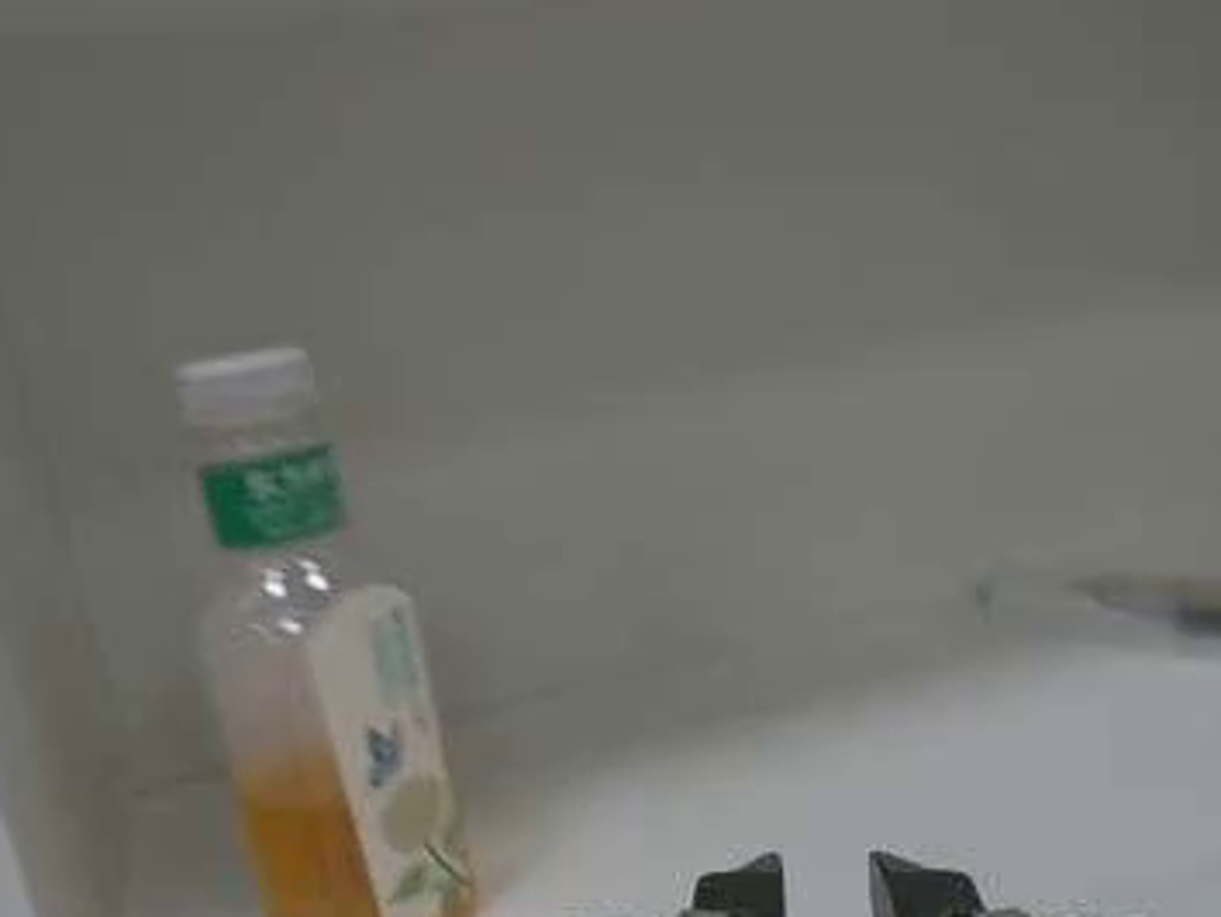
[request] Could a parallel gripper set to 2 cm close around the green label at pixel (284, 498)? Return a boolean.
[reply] False
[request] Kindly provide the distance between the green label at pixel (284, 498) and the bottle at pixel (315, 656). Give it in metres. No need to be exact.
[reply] 0.05
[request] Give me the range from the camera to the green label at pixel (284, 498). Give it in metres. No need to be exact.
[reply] 0.40
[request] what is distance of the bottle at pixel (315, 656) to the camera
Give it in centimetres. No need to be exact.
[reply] 40
